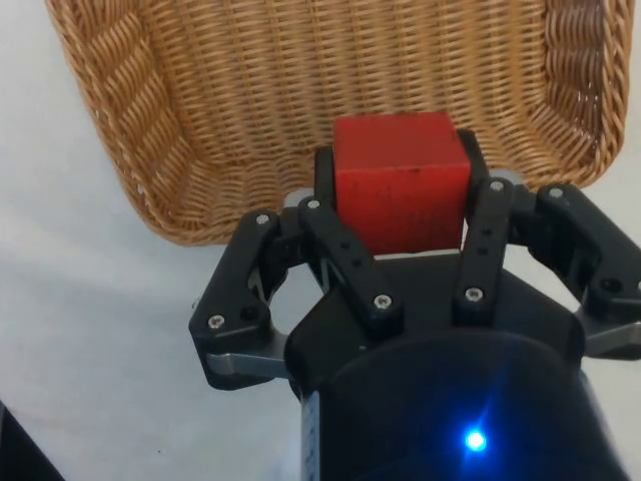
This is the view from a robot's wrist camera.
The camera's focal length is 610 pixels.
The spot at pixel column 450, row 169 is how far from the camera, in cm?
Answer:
18.8 cm
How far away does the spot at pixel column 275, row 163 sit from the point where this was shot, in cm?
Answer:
42.1 cm
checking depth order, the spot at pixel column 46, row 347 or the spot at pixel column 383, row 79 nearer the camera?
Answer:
the spot at pixel column 383, row 79
